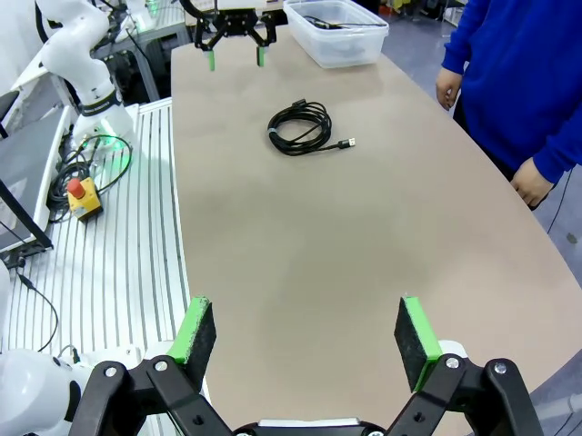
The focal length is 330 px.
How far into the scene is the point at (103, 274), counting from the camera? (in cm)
62.4
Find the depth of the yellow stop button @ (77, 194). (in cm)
66.0
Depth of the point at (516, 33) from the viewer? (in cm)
49.3
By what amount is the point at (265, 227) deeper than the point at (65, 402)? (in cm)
20.4
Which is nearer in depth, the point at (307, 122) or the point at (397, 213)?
point at (397, 213)
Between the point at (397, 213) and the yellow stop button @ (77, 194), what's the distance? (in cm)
69.8
